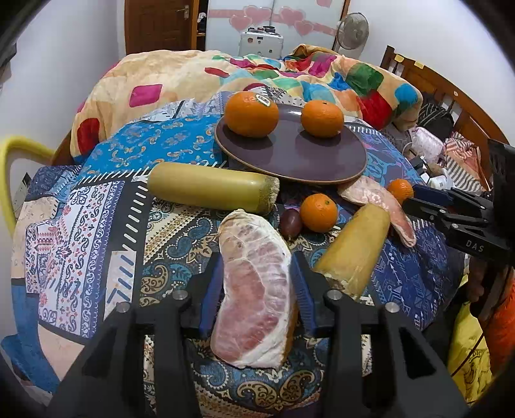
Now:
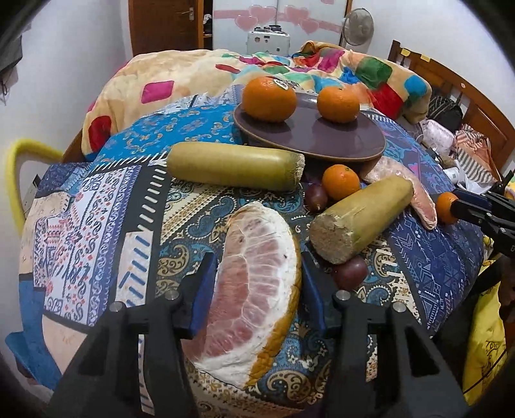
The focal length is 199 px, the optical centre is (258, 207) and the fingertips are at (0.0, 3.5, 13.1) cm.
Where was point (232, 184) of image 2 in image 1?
[209, 206]
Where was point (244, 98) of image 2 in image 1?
[226, 112]
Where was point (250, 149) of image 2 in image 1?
[226, 172]
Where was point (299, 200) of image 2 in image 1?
[273, 224]
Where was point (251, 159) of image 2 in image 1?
[228, 183]
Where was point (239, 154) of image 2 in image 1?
[216, 177]
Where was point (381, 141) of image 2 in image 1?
[363, 159]
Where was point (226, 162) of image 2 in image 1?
[204, 185]
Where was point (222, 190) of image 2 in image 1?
[200, 211]
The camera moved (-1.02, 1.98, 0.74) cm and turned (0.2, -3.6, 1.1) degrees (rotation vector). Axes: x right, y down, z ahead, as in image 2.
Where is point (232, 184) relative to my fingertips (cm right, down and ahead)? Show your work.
In image 1: (209, 206)
Lens distortion: small
Without the rotation = (209, 206) rotated by (-0.2, 3.6, -1.1) degrees = (222, 208)
Shift in y = 208 − 184 = 24 px
Pixels from centre = 208 − 207 = 1 px
Depth = (focal length × move down − pixels from centre × move ahead) ÷ shift = (199 × 1.98 − 1 × 0.74) ÷ 24 = (394.02 − 0.74) ÷ 24 = 393.28 ÷ 24 = 16.4 cm
Right of the camera = (x − centre x) × depth ÷ focal length = (232 − 258) × 16.4 ÷ 199 = -2.1 cm
Down from the camera = (y − centre y) × depth ÷ focal length = (184 − 207) × 16.4 ÷ 199 = -1.9 cm
Offset = (right, down, depth) − fingertips = (-2.1, -1.9, 16.4) − (0.0, 3.5, 13.1) = (-2.1, -5.4, 3.3) cm
Between the fingers? no
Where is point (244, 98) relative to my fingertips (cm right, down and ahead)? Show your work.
In image 1: (226, 112)
Lens distortion: too large to triangulate
Depth ≈ 21.3 cm
Right of the camera ≈ -1.7 cm
Down from the camera ≈ -13.2 cm
Offset = (right, down, depth) − fingertips = (-1.7, -13.2, 21.3) − (0.0, 3.5, 13.1) = (-1.7, -16.7, 8.2) cm
Between the fingers? no
